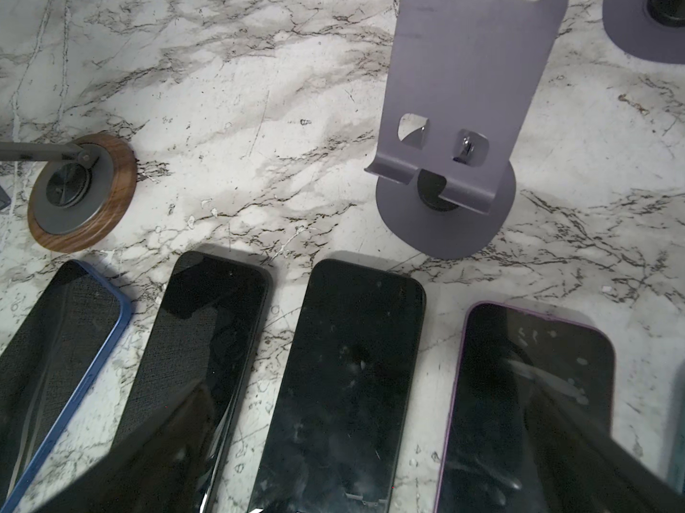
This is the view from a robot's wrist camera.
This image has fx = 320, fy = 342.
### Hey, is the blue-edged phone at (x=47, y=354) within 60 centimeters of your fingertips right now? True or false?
true

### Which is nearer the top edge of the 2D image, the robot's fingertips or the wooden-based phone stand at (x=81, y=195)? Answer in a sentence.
The wooden-based phone stand at (x=81, y=195) is nearer the top of the 2D image than the robot's fingertips.

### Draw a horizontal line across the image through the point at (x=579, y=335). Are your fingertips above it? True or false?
False.

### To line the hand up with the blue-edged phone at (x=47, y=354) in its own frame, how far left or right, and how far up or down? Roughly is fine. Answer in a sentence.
The alignment correction needed for the blue-edged phone at (x=47, y=354) in gripper coordinates is 22 centimeters left and 9 centimeters down.

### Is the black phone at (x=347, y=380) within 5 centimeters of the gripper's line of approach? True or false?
false

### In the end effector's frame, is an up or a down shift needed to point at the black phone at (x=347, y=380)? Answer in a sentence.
To aim directly at the black phone at (x=347, y=380), the end effector must shift, in its own frame, down.

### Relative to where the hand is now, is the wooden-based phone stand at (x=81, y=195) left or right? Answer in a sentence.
To grasp the wooden-based phone stand, the jaws have to slide left.

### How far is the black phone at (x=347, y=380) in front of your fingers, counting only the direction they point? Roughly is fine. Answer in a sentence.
The forward distance from the fingertips along the gripper's axis to the black phone at (x=347, y=380) is 6 centimeters.

